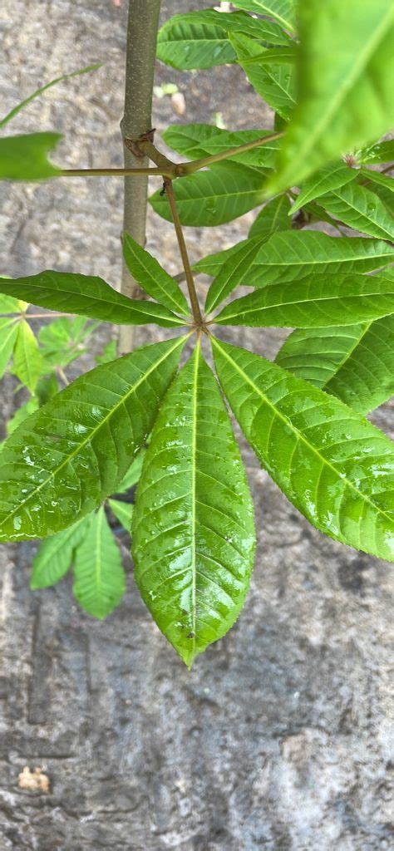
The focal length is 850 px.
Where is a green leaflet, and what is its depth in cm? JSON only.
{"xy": [193, 518], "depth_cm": 37.3}
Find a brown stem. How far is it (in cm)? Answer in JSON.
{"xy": [183, 253], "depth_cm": 40.4}
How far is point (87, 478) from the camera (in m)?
0.379
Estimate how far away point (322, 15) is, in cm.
18.9
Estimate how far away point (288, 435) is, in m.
0.369
